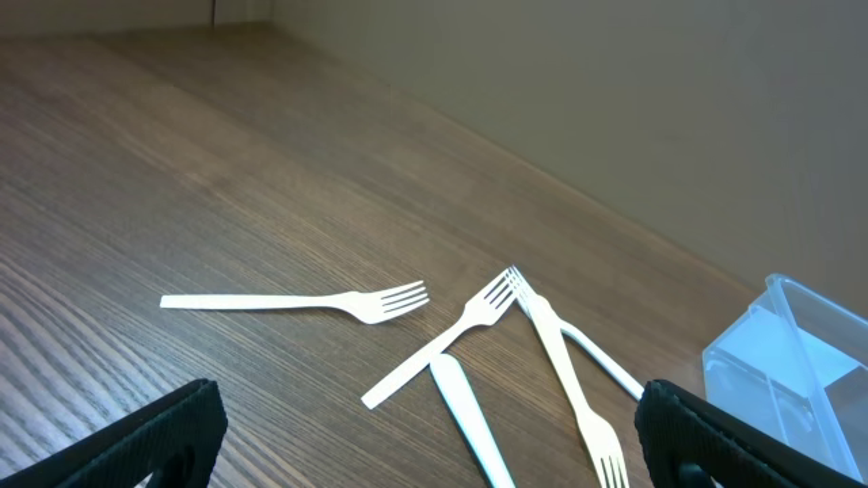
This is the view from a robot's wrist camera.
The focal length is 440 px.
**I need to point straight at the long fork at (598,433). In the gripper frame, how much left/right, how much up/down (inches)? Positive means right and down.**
(4.4, 6.7)

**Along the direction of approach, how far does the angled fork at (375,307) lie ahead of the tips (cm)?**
19.5

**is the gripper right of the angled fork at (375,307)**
yes

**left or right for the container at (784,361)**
right

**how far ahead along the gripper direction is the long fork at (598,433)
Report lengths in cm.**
13.8

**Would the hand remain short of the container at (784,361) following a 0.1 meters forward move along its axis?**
yes

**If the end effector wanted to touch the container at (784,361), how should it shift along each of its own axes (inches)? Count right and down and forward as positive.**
(9.8, 5.4, 6.8)

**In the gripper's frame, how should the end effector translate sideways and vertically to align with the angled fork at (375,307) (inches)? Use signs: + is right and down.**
(-1.7, 4.2)

